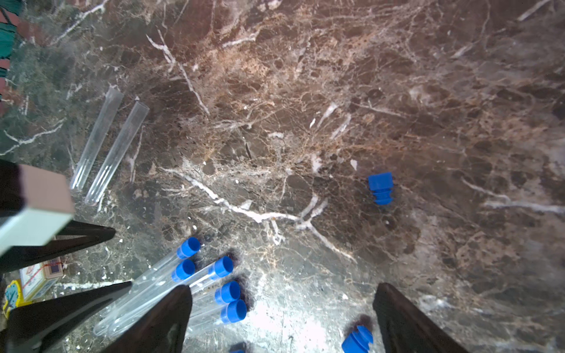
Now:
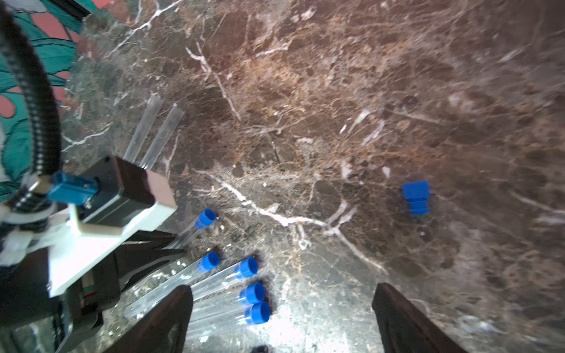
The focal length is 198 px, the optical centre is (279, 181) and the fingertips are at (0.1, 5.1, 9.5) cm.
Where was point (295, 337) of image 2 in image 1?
[272, 331]
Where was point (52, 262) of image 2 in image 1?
out of view
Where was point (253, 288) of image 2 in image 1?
[228, 287]
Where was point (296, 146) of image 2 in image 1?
[267, 141]
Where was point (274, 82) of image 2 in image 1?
[243, 74]
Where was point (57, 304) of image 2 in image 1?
out of view
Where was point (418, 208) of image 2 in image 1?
[382, 199]
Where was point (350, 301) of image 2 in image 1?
[323, 291]
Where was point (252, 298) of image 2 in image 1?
[227, 297]
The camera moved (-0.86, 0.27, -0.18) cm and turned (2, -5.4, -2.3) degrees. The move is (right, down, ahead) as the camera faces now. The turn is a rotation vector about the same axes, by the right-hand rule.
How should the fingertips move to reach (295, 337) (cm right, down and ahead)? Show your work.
Same point in image 1: (272, 331)
Lens distortion: small, but non-square pixels can throw off triangulation
Depth ≈ 16.7 cm
Right of the camera ≈ 1.3 cm
Down from the camera ≈ 12.3 cm
Offset = (right, down, depth) - fingertips = (1.3, 12.3, 16.7) - (0.1, 5.1, 9.5) = (1.2, 7.2, 7.2) cm
Between the fingers? no
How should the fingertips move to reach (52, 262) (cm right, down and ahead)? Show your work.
Same point in image 1: out of view, so can't triangulate
Depth ≈ 12.7 cm
Right of the camera ≈ -14.6 cm
Down from the camera ≈ 4.8 cm
Offset = (right, down, depth) - fingertips = (-14.6, 4.8, 12.7) - (0.1, 5.1, 9.5) = (-14.7, -0.3, 3.2) cm
Between the fingers? no
